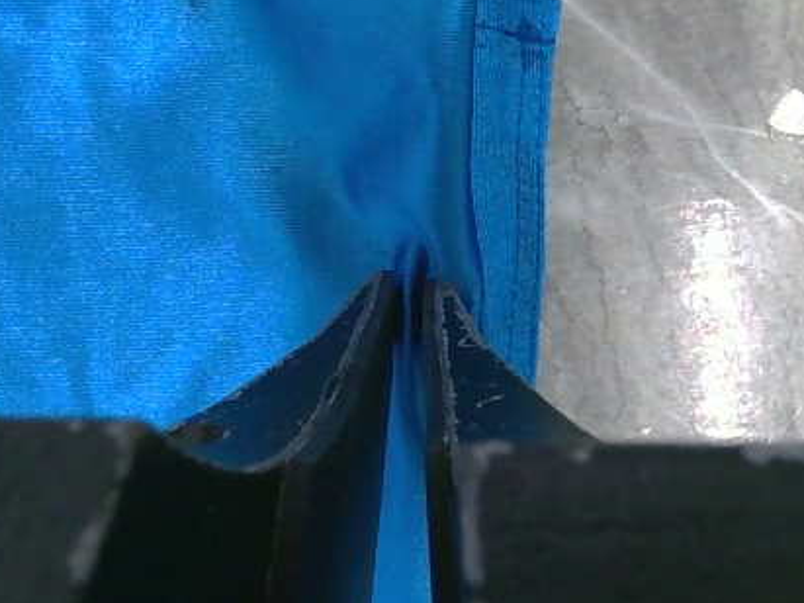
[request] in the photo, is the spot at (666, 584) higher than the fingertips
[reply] No
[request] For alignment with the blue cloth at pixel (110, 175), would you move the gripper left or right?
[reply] Left
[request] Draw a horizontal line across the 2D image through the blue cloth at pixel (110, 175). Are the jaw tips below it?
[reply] Yes
